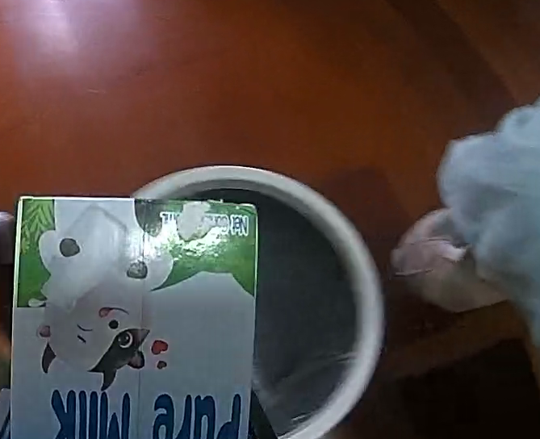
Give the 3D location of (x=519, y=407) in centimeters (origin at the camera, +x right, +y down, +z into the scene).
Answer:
(39.6, 25.9, 64.6)

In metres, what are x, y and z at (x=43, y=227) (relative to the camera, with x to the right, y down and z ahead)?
(-0.047, 0.001, 0.096)

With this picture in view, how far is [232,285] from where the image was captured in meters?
0.104

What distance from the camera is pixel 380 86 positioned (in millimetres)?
849

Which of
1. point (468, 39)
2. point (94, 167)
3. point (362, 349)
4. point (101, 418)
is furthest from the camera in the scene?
point (468, 39)

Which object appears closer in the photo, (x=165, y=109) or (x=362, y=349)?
(x=362, y=349)

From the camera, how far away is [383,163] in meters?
0.785

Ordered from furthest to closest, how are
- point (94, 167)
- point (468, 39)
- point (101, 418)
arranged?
point (468, 39) → point (94, 167) → point (101, 418)

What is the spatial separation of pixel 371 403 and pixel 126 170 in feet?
1.624

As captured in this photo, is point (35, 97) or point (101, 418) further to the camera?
point (35, 97)

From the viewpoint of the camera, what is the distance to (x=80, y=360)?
92 mm

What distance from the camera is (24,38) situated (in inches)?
33.40

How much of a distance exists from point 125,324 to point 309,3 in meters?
0.949

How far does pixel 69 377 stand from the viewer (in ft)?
0.299

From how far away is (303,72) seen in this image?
847 millimetres

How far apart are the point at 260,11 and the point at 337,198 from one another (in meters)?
0.407

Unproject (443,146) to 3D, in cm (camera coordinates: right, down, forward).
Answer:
(30.2, -12.6, 81.1)

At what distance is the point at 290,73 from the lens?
2.770 ft

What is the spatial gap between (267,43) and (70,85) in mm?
360

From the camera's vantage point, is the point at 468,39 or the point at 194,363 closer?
the point at 194,363

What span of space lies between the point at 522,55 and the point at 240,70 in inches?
24.46

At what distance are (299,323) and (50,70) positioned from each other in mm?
648

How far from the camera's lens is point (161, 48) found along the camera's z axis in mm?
849
